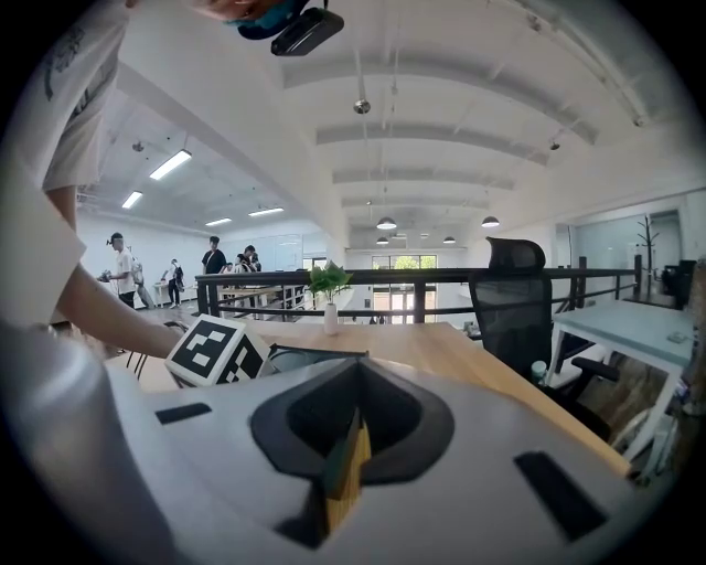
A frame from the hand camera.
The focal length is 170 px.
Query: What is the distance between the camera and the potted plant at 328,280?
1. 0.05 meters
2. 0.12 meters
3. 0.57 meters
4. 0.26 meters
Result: 3.
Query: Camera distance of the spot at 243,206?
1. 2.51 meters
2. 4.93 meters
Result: 2.
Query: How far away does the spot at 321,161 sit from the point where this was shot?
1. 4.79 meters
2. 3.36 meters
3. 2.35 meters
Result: 2.
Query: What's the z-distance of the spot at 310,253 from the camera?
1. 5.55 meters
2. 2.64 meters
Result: 1.
